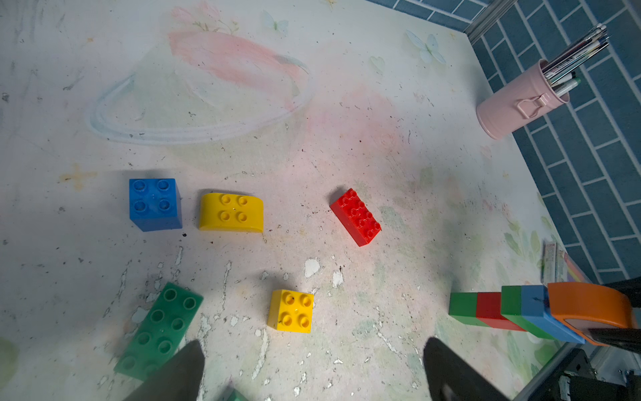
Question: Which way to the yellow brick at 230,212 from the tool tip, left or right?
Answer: left

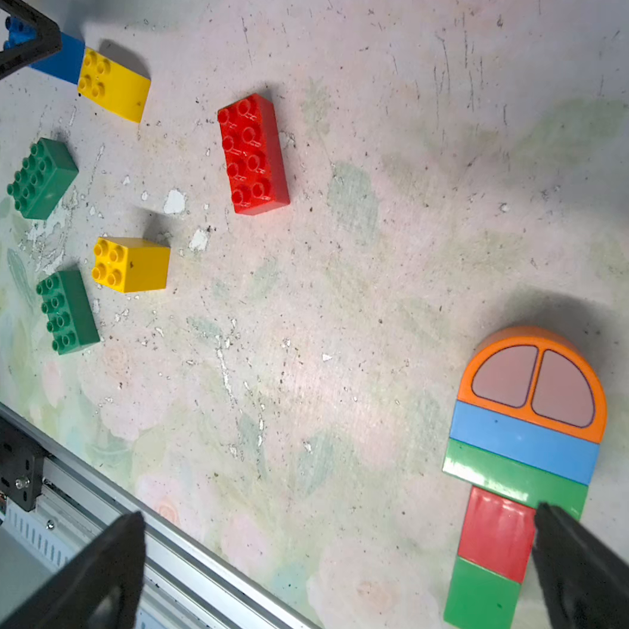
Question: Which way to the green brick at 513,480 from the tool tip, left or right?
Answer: right

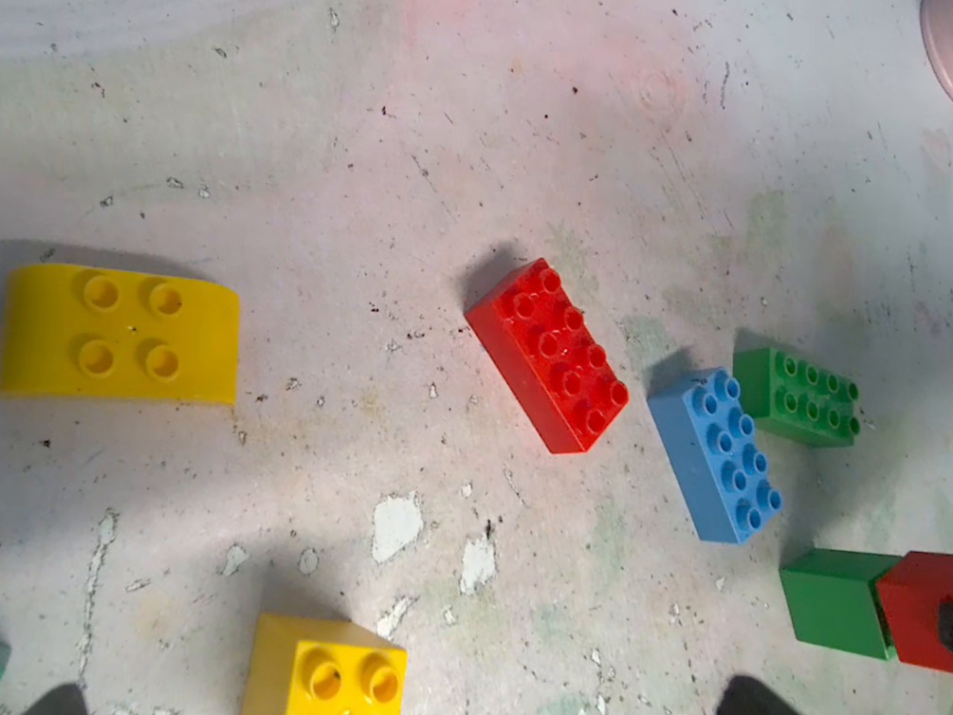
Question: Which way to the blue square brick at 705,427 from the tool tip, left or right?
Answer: right

